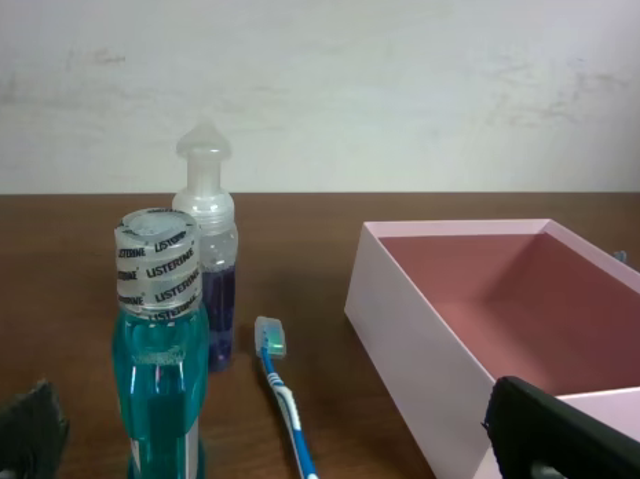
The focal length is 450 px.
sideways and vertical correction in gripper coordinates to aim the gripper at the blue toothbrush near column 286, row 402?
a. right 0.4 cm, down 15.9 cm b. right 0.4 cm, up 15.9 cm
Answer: a.
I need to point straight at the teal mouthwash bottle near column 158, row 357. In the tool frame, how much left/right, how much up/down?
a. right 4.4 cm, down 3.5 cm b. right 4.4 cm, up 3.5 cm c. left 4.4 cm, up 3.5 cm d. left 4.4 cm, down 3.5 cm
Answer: d.
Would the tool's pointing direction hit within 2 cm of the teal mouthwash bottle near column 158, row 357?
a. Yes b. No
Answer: b.
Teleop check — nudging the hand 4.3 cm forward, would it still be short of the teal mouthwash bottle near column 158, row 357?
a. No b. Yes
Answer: b.
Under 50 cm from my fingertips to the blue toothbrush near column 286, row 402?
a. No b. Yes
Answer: b.
